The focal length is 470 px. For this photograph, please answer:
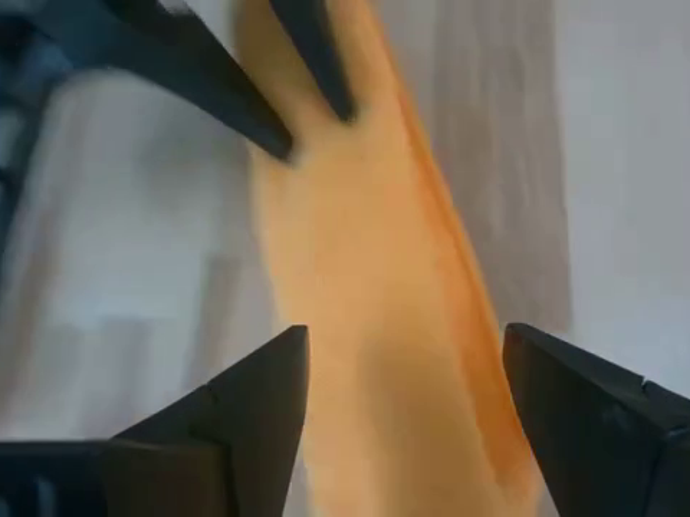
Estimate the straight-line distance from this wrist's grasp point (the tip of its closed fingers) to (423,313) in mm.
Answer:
60

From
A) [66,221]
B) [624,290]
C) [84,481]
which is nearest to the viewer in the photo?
[84,481]

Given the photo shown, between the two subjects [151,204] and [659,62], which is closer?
[659,62]

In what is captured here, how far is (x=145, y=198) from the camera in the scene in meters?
0.219

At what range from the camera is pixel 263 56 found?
19.1 cm

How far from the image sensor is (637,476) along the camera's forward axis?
6.2 cm

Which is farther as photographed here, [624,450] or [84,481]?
[624,450]

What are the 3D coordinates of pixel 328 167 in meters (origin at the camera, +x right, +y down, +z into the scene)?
(-0.007, -0.038, 0.194)

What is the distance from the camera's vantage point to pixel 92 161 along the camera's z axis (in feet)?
0.773

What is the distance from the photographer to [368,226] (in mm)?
183

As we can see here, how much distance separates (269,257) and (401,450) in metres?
0.090

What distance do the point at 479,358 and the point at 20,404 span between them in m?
0.191

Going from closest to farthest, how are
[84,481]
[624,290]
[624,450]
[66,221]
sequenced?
[84,481] → [624,450] → [624,290] → [66,221]

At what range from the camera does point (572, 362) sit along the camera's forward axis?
81mm

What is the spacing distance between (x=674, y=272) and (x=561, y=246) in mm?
37

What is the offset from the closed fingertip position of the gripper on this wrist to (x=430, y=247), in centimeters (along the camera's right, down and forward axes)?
(1.8, -2.3, 6.5)

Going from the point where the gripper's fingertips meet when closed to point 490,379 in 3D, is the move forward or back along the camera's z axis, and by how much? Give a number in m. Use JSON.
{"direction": "forward", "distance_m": 0.046}

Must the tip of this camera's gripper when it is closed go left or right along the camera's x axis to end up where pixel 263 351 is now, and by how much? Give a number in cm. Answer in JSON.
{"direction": "left", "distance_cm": 2.9}

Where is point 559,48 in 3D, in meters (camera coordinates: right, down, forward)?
(0.088, -0.087, 0.188)

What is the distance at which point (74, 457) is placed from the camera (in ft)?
0.115

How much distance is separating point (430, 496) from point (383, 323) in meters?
0.059

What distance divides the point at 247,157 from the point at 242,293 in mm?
63

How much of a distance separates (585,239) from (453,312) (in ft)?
0.176

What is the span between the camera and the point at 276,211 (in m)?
0.196

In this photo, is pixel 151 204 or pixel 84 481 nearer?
pixel 84 481

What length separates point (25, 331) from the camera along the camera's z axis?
0.213 metres

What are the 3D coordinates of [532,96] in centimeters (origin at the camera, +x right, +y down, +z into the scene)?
(7.5, -6.5, 18.4)
